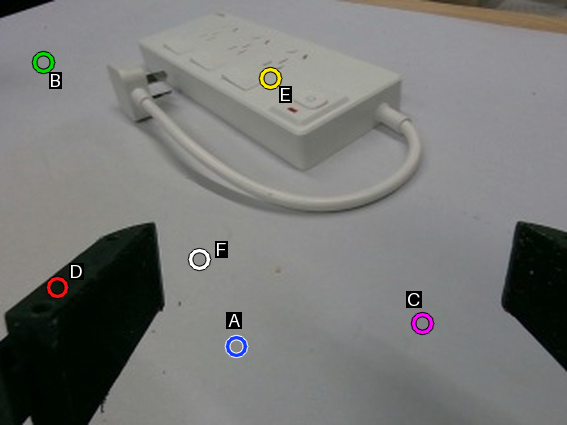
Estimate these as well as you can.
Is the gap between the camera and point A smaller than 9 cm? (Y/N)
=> N
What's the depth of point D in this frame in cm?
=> 6.6 cm or so.
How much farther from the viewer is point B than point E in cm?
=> It's 13.6 cm deeper.
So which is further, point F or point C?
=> Point F, I'd say.
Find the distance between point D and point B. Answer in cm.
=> 40.7 cm or so.
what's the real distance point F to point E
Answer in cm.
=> I'd say 13.2 cm.
